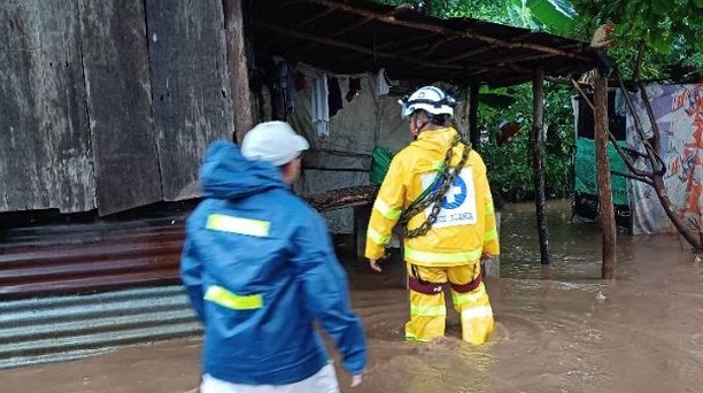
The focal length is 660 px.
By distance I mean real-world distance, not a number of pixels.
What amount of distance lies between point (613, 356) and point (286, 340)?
281cm

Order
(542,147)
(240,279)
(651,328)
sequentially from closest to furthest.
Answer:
(240,279) → (651,328) → (542,147)

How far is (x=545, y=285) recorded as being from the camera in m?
6.72

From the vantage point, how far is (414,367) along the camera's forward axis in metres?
4.20

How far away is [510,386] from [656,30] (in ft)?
18.5

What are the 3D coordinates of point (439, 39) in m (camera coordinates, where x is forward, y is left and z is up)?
(6.48, -0.88, 1.56)

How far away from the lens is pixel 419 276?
4503mm

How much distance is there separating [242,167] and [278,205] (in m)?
0.19

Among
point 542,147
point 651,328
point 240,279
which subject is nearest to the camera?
point 240,279

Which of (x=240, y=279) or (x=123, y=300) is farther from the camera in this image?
(x=123, y=300)

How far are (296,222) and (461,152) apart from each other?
2.29m

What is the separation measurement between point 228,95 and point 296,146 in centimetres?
225

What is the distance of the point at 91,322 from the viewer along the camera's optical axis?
447cm

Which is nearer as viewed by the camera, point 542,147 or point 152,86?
point 152,86

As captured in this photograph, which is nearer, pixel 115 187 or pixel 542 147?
pixel 115 187

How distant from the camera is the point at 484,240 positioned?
15.1 feet

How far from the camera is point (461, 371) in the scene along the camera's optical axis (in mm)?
4113

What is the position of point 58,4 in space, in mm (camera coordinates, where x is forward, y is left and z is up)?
(4342, 1913, 1258)

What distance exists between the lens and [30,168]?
4401 millimetres

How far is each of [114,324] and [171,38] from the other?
196 cm

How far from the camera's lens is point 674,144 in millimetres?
10349

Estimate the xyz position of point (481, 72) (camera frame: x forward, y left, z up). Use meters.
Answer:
(8.86, -1.78, 1.68)

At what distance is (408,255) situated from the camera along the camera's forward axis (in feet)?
14.8
